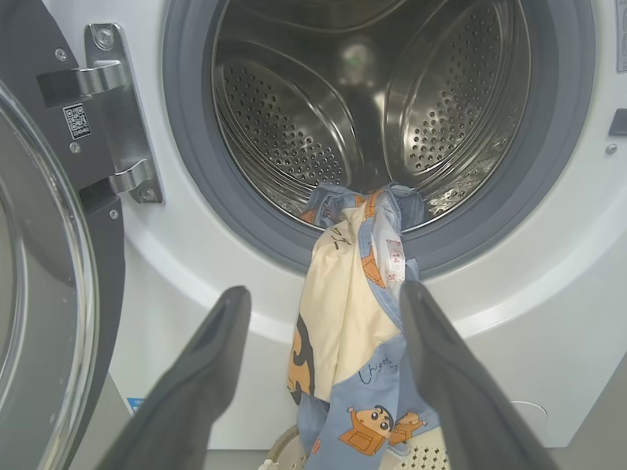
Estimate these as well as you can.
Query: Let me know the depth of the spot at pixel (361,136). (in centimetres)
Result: 67.0cm
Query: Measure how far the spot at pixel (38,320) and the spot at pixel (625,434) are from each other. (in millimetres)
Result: 752mm
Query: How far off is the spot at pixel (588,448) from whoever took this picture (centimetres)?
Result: 51.9cm
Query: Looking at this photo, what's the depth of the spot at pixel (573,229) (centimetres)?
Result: 34.5cm
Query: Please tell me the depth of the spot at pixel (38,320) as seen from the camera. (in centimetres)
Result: 22.4cm
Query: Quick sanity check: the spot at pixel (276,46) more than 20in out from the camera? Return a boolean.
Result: True
